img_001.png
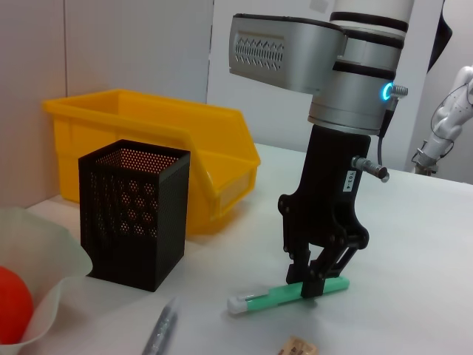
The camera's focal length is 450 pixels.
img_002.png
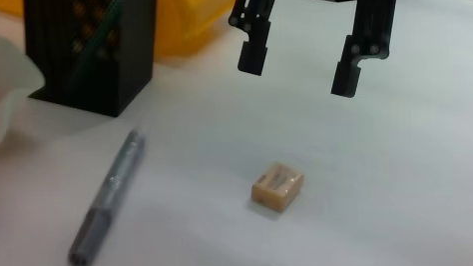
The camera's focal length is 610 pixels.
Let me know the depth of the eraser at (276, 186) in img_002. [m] 0.37 m
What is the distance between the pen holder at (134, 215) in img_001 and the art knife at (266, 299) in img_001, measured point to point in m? 0.13 m
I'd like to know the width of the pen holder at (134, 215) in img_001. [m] 0.10 m
